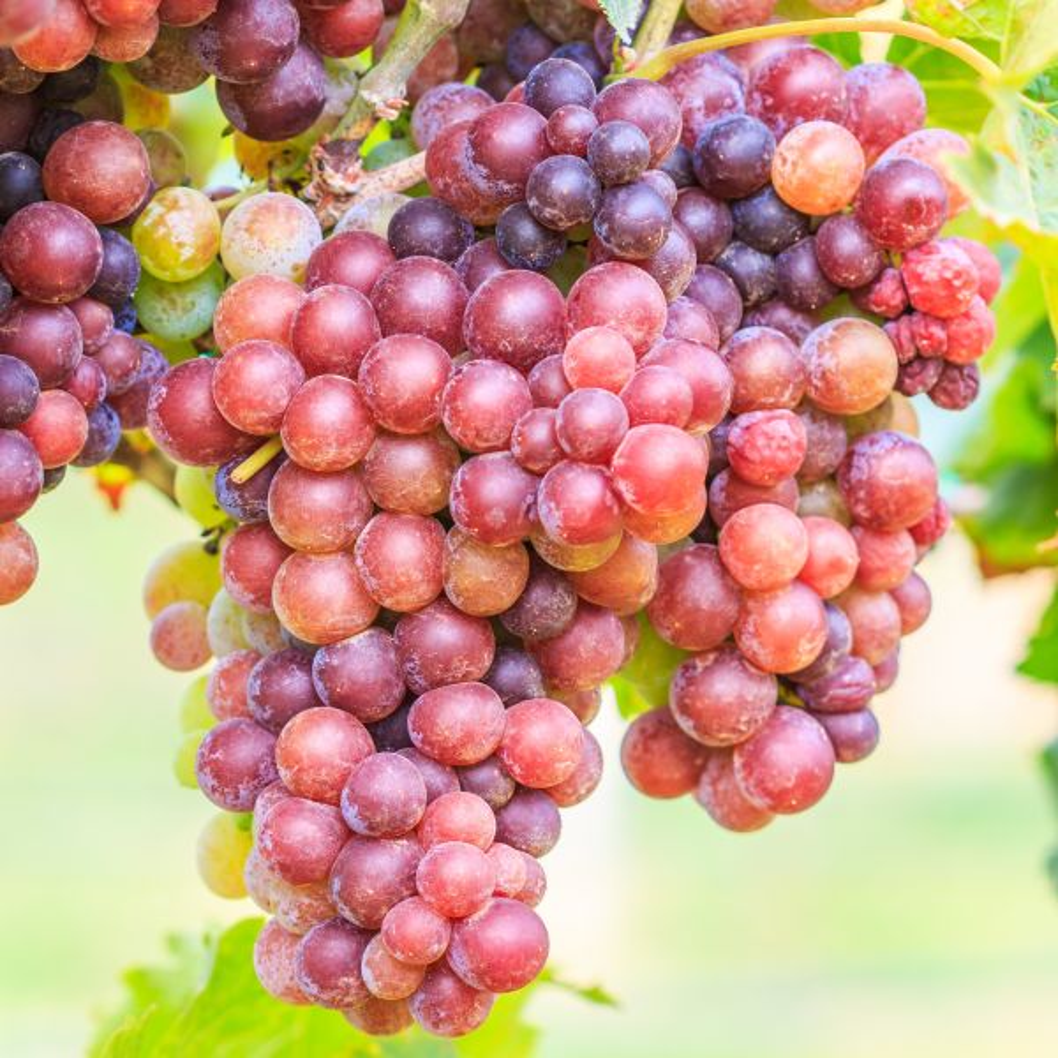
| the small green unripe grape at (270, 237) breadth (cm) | 1.7 |
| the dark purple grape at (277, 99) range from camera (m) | 0.388 |
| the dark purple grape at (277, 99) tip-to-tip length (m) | 0.018 |
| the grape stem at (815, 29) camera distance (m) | 0.398 |
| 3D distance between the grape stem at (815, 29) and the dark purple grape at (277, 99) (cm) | 9.4 |
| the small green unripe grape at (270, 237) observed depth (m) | 0.392 |
